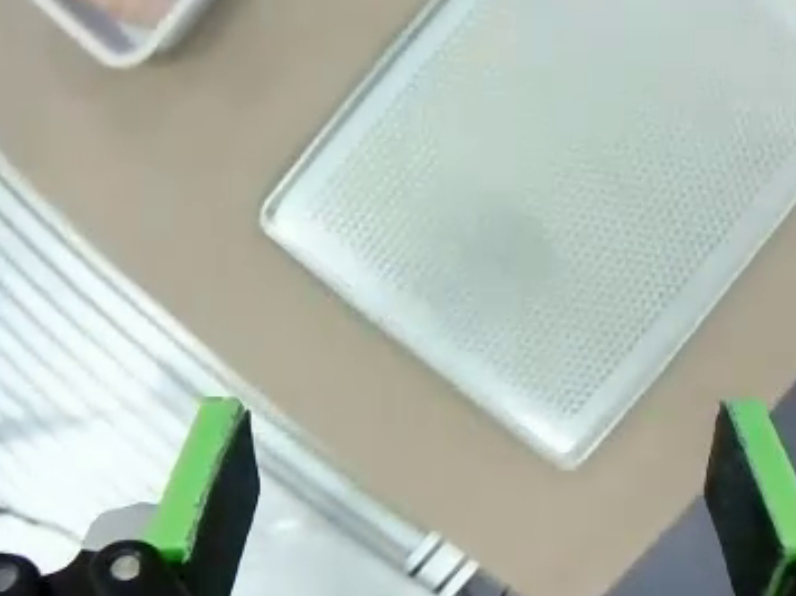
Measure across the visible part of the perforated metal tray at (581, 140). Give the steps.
Physical size ≈ 30.6 cm
Edges: (420, 13), (739, 271)
Apparent size = sqrt((739 - 420)^2 + (271 - 13)^2) = 410 px
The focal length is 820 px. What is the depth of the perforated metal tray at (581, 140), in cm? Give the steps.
Depth = focal length * physical size / apparent size = 820 * 30.6 / 410 = 61.2 cm
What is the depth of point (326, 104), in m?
0.602
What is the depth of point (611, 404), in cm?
59.4
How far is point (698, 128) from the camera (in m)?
0.597
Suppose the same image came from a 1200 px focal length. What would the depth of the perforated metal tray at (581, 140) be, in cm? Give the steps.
Depth = focal length * physical size / apparent size = 1200 * 30.6 / 410 = 89.6 cm
